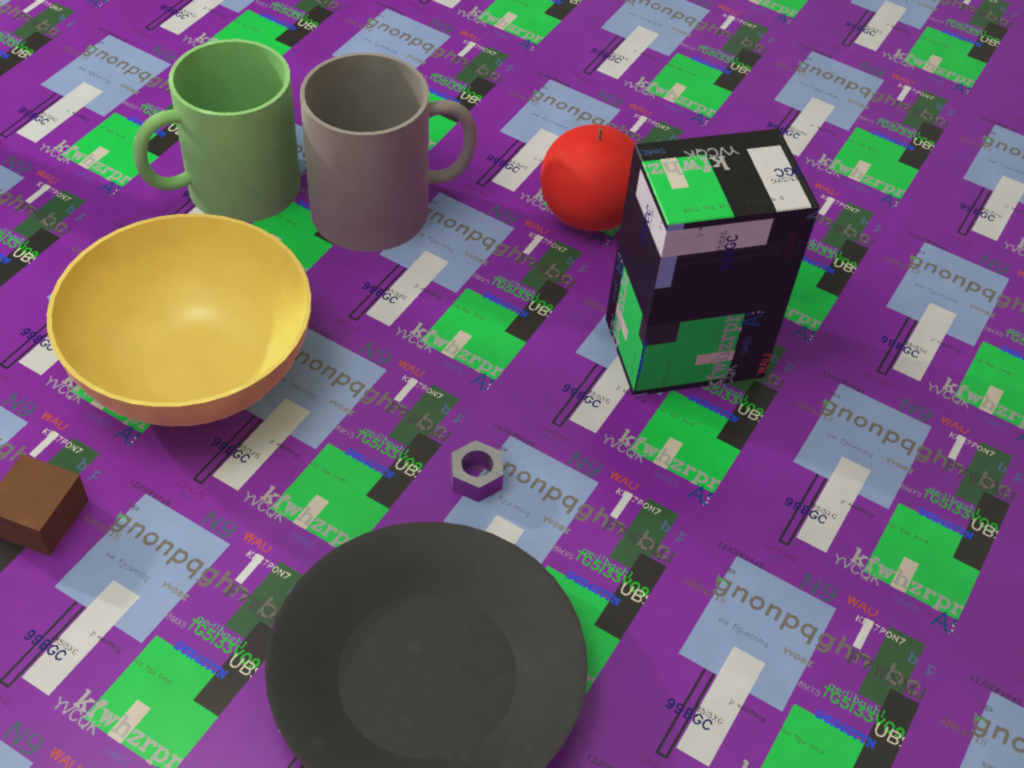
> What's the depth of the spot at [68, 731] in this frame, in cm? Just the number.
73.8
> So how far away from us is the box at [707, 258] in this picture, in cm? Just the number.
81.1
> Estimate the camera's range to the mug at [373, 168]. (in cm) Just the number.
91.7
> Quick one: depth of the plate at [426, 654], in cm? Just the number.
77.5
> Estimate how far from the lens the nut at [477, 458] is. (in cm) Just the number.
85.9
> Could you estimate how far the spot at [161, 95] is from the camera, in cm? Just the number.
107.7
> The spot at [649, 192] or the spot at [2, 154], farther from camera?
spot at [2, 154]
